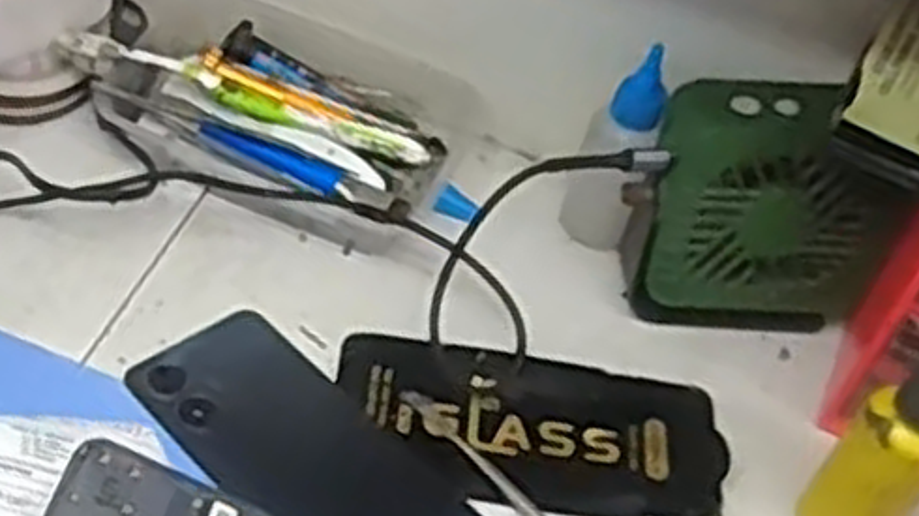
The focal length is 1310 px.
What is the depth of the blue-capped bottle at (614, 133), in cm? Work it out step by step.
Edges: (657, 44), (582, 247)
Real span ≈ 9.7 cm
Apparent span = √((657 − 582)² + (247 − 44)²) = 216 px
Depth = focal length × real span / apparent span = 1310 × 9.7 / 216 = 58.8 cm
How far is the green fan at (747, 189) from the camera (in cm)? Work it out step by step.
Edges: (631, 204), (906, 204)
Real span ≈ 11.8 cm
Apparent span = 906 − 631 = 275 px
Depth = focal length × real span / apparent span = 1310 × 11.8 / 275 = 56.2 cm
